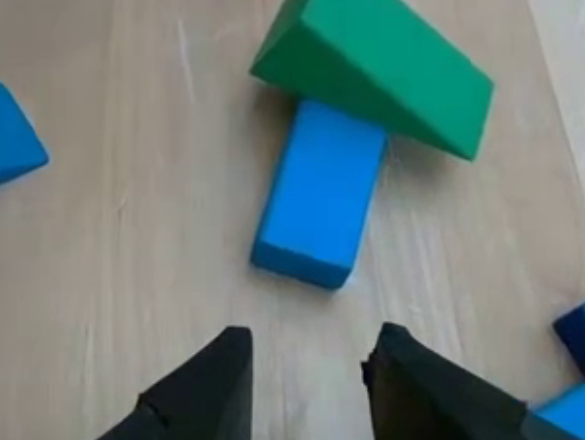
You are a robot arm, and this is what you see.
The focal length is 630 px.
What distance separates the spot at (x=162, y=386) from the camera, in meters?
Approx. 0.077 m
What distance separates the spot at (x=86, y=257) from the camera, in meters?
Approx. 0.154 m
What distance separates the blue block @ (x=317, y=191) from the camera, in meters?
Approx. 0.159 m
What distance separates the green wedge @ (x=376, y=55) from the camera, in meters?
Approx. 0.160 m
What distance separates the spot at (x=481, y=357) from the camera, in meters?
Approx. 0.162 m
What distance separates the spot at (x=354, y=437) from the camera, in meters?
Approx. 0.147 m
